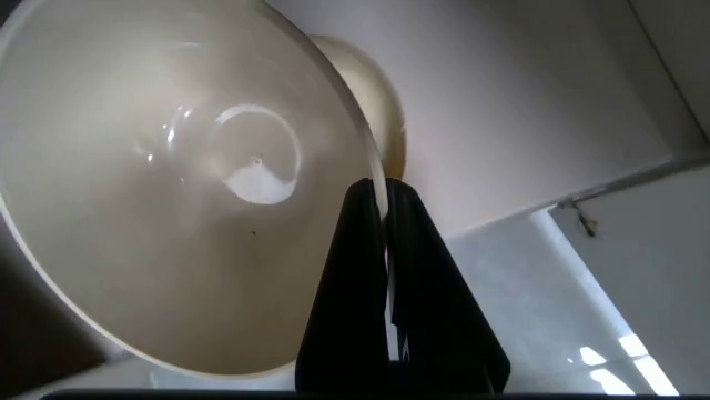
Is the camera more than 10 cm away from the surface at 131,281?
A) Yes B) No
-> A) Yes
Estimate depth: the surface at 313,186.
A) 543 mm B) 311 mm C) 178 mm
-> C) 178 mm
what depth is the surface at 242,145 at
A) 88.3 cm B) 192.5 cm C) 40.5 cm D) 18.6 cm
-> D) 18.6 cm
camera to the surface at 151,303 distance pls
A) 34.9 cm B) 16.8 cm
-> B) 16.8 cm
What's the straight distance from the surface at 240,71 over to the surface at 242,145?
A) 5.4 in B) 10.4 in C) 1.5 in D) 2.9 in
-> C) 1.5 in
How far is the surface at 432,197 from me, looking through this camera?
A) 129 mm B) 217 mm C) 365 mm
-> B) 217 mm
